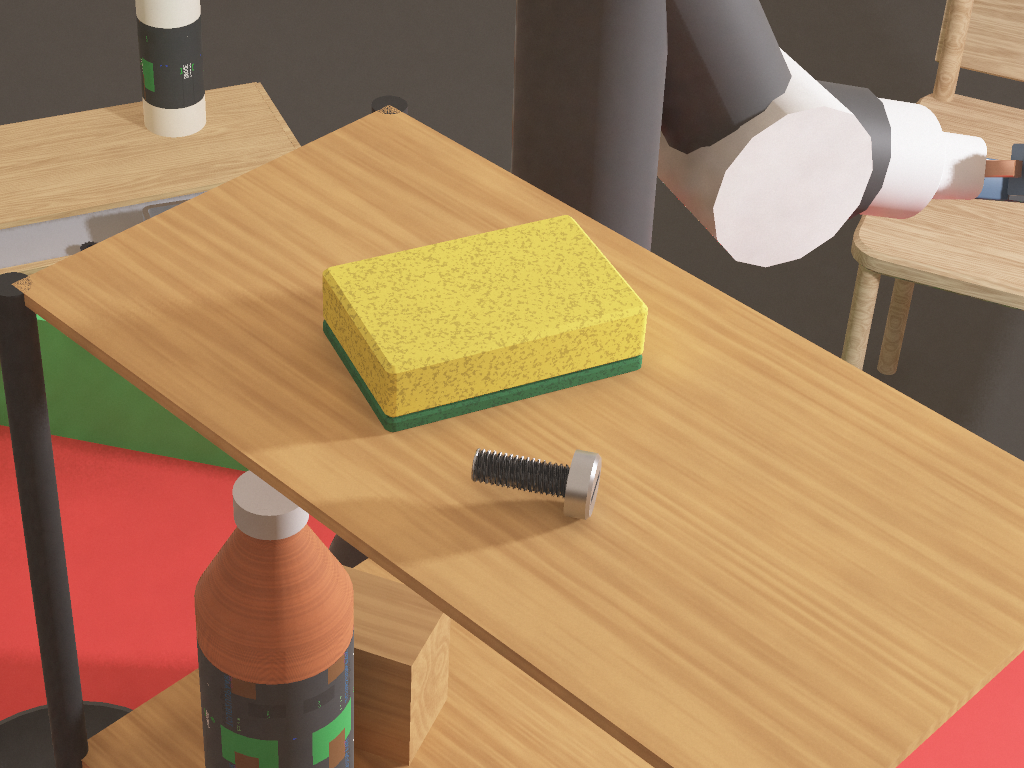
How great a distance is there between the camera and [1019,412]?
9.633ft

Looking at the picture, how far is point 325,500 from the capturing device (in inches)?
27.30

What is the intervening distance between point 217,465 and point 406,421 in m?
0.817

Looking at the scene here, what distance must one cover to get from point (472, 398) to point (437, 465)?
33mm

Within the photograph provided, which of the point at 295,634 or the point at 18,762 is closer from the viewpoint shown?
the point at 295,634

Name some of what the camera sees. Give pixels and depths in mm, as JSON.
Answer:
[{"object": "bolt", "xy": [544, 477], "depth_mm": 687}, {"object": "bottle", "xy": [275, 641], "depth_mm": 819}]

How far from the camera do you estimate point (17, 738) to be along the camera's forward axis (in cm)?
126.0

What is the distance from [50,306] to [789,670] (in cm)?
31.4

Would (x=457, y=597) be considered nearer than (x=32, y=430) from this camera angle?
Yes

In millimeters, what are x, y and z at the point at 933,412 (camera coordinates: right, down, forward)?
(154, 10, 747)

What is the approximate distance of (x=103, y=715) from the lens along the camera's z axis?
1.269 metres

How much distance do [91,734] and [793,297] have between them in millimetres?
2012

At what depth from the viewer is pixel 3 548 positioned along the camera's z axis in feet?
4.715

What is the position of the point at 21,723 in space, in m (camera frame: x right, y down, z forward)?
(-0.302, 0.209, 1.259)

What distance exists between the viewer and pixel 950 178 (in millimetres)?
1124

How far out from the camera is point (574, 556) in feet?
2.223

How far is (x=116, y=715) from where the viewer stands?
1267 mm

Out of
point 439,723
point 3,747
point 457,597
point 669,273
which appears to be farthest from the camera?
point 3,747
